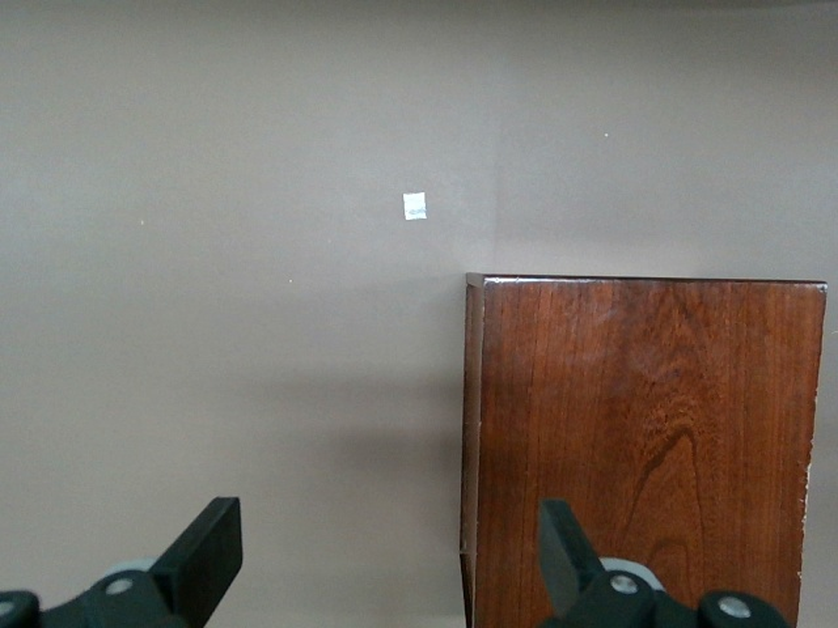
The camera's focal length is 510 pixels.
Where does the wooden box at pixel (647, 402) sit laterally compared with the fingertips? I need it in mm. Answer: right 178
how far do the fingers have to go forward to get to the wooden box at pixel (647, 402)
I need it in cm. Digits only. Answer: 21.3
